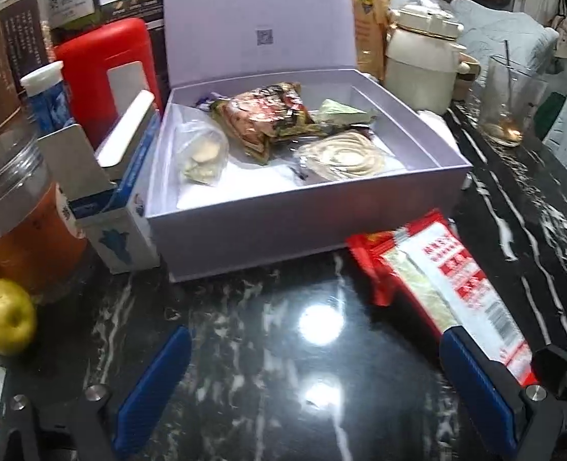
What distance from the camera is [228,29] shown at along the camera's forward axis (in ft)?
0.963

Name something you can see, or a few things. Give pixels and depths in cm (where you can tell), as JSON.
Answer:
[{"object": "red canister", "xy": [111, 66], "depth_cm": 20.3}, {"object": "clear bag", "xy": [205, 153]}, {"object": "open lilac box", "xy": [304, 219], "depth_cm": 18.9}, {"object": "yellow apple", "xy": [4, 315]}, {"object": "white jar", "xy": [421, 56], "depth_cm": 29.8}, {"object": "glass", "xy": [510, 102]}]

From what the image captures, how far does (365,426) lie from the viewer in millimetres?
133

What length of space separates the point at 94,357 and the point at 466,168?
0.929ft

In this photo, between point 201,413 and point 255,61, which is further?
point 255,61

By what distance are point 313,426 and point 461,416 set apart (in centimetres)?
8.2

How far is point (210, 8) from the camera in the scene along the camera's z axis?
0.913 ft

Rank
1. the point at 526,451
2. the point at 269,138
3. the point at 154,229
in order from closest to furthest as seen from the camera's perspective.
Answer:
the point at 526,451
the point at 154,229
the point at 269,138

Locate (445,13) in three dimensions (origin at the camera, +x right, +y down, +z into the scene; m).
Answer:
(0.184, -0.261, 0.267)

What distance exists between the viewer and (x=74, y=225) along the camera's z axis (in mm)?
193

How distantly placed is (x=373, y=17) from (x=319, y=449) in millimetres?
425

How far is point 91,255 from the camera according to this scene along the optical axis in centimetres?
21.6

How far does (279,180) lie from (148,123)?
0.121 m

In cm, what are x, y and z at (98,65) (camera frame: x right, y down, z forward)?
(-15.4, -13.3, 19.5)

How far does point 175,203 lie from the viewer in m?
0.243

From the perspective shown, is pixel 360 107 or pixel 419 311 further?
pixel 360 107

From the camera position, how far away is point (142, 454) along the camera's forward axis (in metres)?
0.122

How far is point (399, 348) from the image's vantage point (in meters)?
0.163
